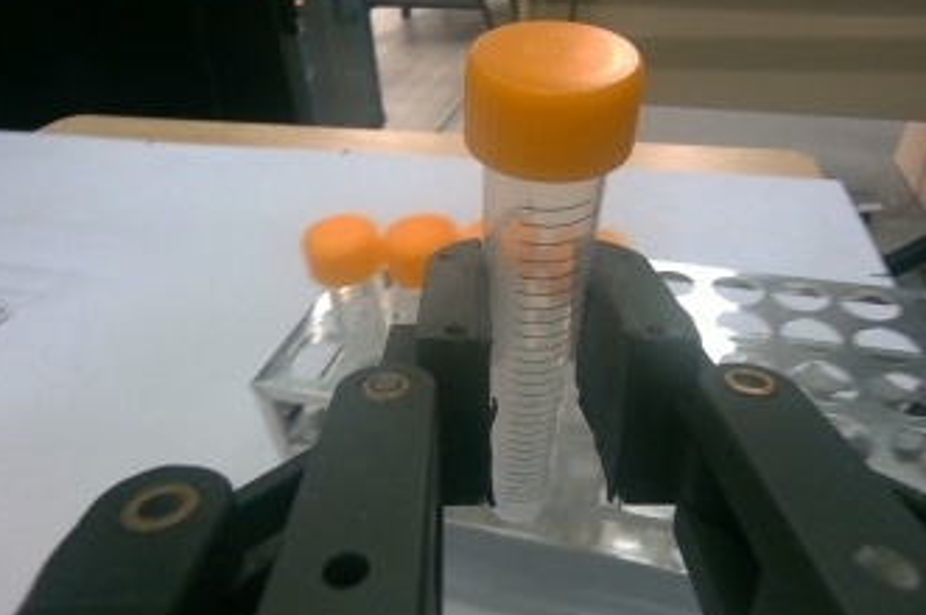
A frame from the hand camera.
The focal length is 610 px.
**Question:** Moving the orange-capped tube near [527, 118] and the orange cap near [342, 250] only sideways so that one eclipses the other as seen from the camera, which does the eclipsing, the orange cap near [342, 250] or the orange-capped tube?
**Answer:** The orange-capped tube.

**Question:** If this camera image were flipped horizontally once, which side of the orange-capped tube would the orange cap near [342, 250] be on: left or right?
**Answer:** Right.

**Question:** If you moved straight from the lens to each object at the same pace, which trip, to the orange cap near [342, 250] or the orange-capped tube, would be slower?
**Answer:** The orange cap.

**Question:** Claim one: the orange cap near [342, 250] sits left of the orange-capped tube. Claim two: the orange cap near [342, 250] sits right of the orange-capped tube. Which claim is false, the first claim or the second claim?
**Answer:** The second claim.

